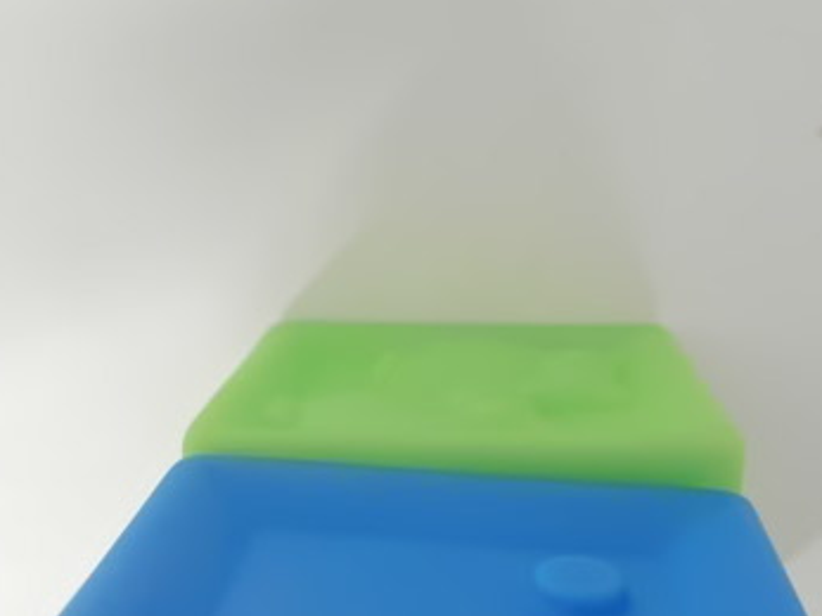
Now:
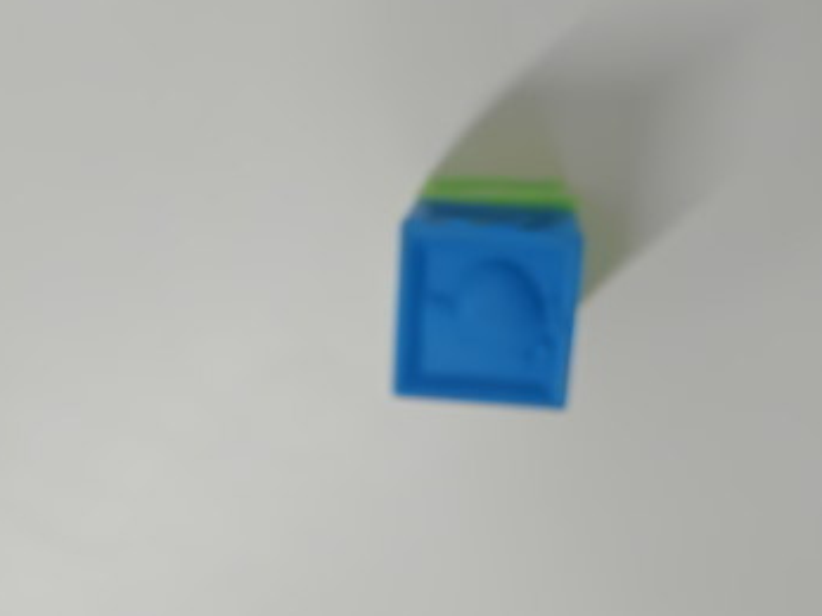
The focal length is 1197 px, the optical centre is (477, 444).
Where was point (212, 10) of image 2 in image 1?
out of view
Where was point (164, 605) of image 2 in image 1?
out of view
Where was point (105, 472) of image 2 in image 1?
out of view
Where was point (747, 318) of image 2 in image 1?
out of view
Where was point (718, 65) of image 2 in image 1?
out of view
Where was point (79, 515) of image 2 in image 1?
out of view
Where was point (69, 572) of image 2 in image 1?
out of view
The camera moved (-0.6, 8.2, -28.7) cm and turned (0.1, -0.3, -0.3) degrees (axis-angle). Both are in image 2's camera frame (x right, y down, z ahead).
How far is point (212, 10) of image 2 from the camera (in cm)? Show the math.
Match in image 1: out of view, so can't triangulate
Depth by eye ≈ 43.2 cm
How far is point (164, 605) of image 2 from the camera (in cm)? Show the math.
Match in image 1: out of view, so can't triangulate
Depth by eye ≈ 50.1 cm
